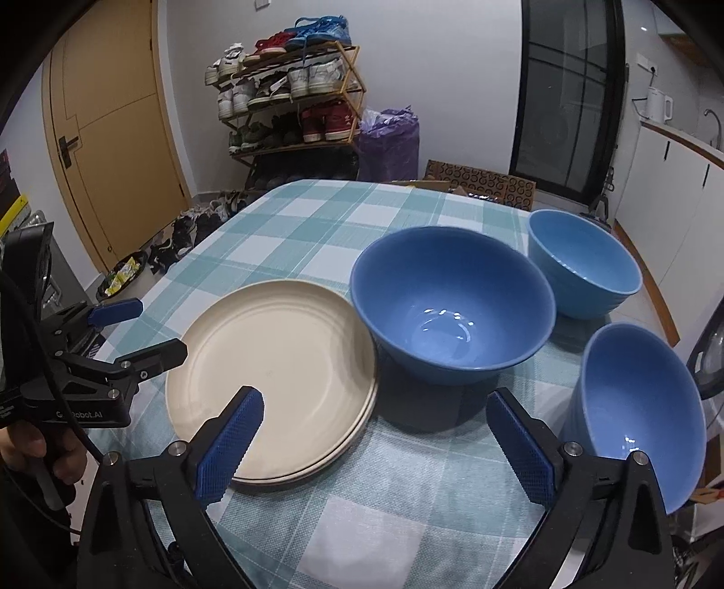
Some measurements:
If you stretched a string from the spot at x=194, y=428 straight to the plates near x=276, y=367, how long would it be in centimeters? Number only. Answer: 10.0
I want to know how far the spot at x=267, y=401 is from the spot at x=250, y=210. [centimeters] Number only. Answer: 45.1
What's the spatial distance between the spot at x=521, y=211 and the spot at x=319, y=441 in centimeters? Number only. Answer: 54.2
